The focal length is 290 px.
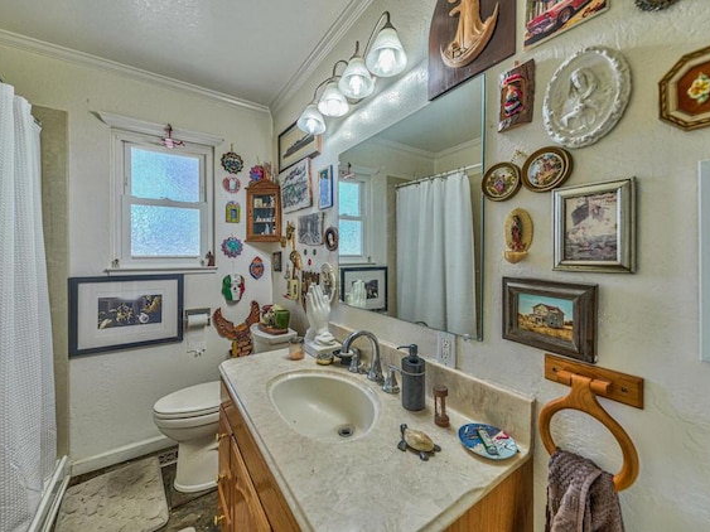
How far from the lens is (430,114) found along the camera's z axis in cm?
100

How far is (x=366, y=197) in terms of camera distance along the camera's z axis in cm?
130

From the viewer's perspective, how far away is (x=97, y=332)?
5.81ft

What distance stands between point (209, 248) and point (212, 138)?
2.53ft

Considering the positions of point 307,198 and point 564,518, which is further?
point 307,198

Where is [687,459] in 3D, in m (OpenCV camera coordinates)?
(0.61, 0.35, 0.52)

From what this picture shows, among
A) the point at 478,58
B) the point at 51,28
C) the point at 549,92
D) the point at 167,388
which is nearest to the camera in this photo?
the point at 549,92

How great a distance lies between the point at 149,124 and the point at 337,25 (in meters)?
1.32

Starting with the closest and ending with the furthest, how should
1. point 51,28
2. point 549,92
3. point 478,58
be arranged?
point 549,92 < point 478,58 < point 51,28

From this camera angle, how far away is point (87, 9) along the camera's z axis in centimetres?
137

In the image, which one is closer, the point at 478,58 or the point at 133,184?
the point at 478,58

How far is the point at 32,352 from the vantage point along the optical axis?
131cm

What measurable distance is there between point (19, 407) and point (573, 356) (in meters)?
1.97

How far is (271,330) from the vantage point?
185 cm

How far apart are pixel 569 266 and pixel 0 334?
187 centimetres

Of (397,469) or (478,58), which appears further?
(478,58)

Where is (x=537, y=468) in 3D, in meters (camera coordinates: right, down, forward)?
(0.45, 0.50, 0.72)

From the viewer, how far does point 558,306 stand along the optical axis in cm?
68

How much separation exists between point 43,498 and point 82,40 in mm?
2275

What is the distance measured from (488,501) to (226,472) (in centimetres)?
99

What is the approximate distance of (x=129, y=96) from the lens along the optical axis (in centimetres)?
184

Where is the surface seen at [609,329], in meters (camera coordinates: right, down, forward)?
(0.54, 0.13, 0.61)

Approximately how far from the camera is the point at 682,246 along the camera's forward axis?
522 mm
